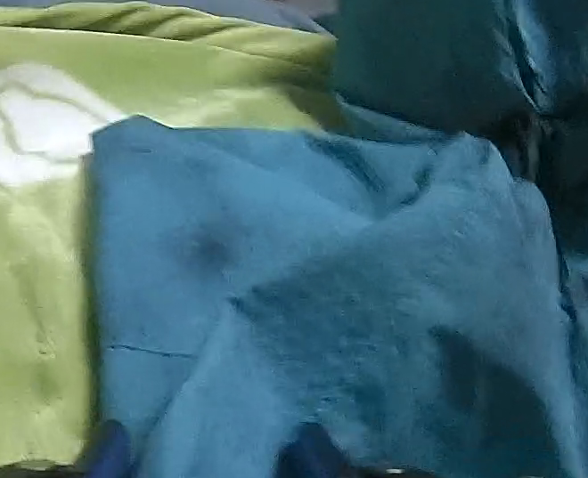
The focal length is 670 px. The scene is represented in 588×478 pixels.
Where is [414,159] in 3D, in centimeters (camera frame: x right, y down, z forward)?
(7.0, -4.5, 37.5)

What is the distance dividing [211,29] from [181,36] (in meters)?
0.03

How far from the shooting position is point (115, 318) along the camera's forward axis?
0.22 m

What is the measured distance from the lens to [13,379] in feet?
0.72

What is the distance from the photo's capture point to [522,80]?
0.38 m

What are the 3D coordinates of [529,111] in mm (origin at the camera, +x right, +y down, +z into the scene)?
(144, -78, 380)

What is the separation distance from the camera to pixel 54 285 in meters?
0.25

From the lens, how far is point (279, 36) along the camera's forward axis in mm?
513

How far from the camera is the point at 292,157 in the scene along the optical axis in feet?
1.14

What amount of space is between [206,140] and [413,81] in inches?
5.76

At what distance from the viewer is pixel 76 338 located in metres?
0.24

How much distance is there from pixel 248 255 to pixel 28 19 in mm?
247

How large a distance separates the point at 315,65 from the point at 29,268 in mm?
313

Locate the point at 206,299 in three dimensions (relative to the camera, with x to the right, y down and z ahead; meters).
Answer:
(-0.031, 0.021, 0.233)

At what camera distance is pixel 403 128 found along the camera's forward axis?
40.1 centimetres

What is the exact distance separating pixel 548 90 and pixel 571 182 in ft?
0.27

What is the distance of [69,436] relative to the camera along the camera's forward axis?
0.21m

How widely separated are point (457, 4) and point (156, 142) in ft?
0.65
